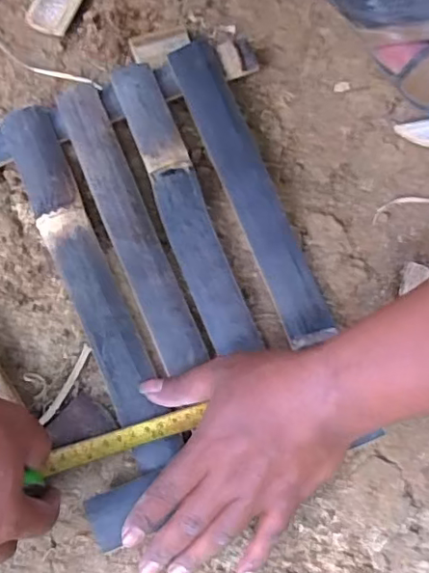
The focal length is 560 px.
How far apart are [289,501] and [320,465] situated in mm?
31

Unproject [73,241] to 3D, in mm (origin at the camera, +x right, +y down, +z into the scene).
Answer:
(-106, -30, 435)

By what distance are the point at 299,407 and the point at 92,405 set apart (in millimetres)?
153

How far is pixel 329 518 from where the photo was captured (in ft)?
1.225

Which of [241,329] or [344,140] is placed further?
[344,140]

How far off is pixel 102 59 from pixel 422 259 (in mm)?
320

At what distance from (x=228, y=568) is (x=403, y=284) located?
257 mm

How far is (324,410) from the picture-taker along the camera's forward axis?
1.071 feet

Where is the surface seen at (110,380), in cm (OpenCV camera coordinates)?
(-7.5, 6.9, 39.6)

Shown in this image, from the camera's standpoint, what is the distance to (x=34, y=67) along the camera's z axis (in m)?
0.534

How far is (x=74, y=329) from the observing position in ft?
1.402

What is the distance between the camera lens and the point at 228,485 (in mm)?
338

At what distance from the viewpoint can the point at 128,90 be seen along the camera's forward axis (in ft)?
1.598

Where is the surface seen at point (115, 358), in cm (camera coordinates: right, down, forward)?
(-7.2, 5.4, 40.1)

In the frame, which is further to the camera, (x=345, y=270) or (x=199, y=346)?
(x=345, y=270)

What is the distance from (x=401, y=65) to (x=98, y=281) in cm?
30.8

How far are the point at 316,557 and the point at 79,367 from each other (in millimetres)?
221

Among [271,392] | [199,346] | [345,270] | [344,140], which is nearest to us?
[271,392]

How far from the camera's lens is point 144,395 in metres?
0.389

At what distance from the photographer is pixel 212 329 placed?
0.420 metres

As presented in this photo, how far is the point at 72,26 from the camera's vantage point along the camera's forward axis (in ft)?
1.769

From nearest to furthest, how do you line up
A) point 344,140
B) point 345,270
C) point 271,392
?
point 271,392, point 345,270, point 344,140
